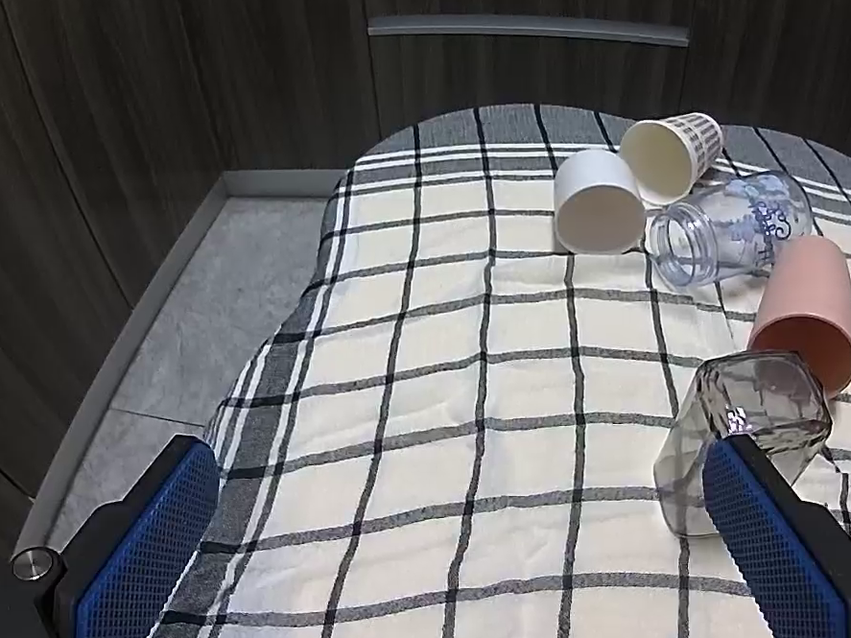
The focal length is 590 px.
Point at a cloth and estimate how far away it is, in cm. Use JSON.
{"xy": [437, 632], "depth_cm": 24.5}
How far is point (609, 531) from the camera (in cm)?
28.1
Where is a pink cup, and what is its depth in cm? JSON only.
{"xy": [805, 312], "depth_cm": 29.9}
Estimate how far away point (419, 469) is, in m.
0.314
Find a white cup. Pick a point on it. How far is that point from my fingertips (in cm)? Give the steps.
Where the fingertips would meet: pixel (460, 425), depth ≈ 13.1 cm
White cup: pixel (598, 204), depth ≈ 41.0 cm
Forward = object depth − fingertip depth = 41.0 − 13.1 = 27.9 cm
Right of the fingertips ≈ 9.8 cm
Down from the fingertips ≈ -8.3 cm
Straight-line distance = √(forward² + right² + down²) = √(27.9² + 9.8² + (-8.3)²) = 30.7 cm
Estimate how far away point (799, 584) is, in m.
0.066
